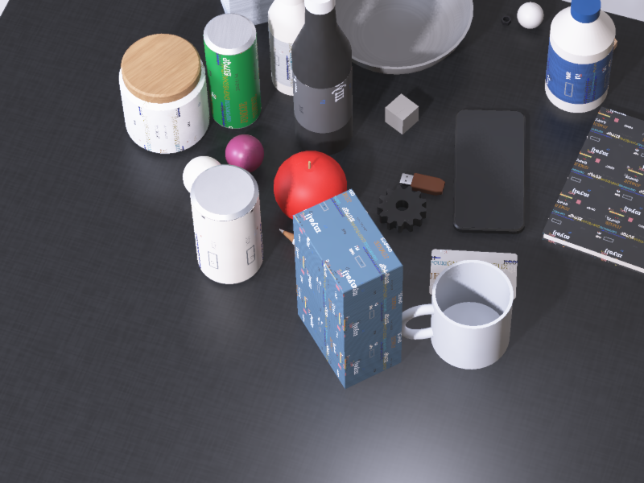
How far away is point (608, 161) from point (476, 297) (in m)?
0.21

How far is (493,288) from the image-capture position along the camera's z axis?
2.33 meters

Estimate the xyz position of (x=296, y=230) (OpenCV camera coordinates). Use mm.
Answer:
(-24, -10, 2232)

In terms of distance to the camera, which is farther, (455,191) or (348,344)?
(455,191)

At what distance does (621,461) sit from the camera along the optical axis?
2271mm

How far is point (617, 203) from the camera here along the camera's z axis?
2419mm

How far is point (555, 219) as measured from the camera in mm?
2410

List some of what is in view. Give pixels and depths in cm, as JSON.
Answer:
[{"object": "ball", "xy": [530, 15], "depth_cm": 253.7}, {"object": "USB stick", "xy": [423, 183], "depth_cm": 244.1}]

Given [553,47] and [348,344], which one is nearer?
[348,344]

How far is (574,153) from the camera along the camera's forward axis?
97.19 inches

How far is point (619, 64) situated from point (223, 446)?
0.61m

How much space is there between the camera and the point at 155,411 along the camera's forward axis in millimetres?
2311

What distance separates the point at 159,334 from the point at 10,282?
16.5cm

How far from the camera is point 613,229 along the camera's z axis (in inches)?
94.54

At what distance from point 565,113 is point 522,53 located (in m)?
0.09

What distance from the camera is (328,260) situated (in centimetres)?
219.2

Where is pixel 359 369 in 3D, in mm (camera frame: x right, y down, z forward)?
(36, 123, 2302)
